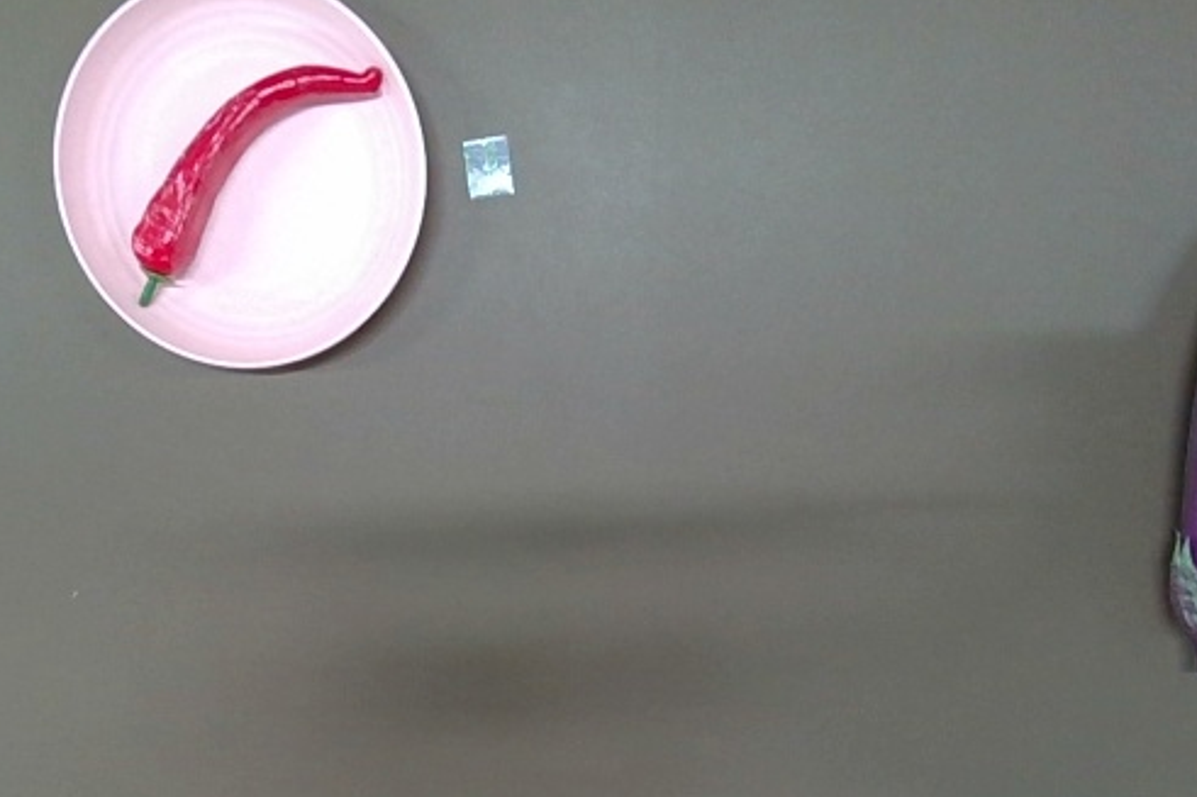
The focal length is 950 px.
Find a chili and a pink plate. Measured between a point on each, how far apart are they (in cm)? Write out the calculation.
Chili: at (166, 235), depth ≈ 49.7 cm
Pink plate: at (313, 227), depth ≈ 51.1 cm
Difference across the image ≈ 7.5 cm
Depth difference = 51.1 − 49.7 = 1.4 cm
Distance = √(difference across the image² + depth difference²) = √(7.5² + 1.4²) = 7.6 cm
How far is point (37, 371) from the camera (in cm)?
54.5
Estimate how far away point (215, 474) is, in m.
0.548
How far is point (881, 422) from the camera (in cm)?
51.0
